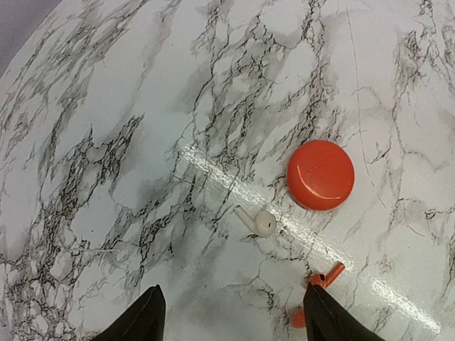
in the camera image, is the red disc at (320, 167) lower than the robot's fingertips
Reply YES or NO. NO
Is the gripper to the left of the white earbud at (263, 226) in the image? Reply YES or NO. YES
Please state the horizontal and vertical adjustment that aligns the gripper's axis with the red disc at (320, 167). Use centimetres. right: 5.8 centimetres; up: 2.8 centimetres
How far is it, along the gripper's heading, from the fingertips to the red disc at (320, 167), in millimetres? approximately 79 millimetres
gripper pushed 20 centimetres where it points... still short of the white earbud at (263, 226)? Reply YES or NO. NO
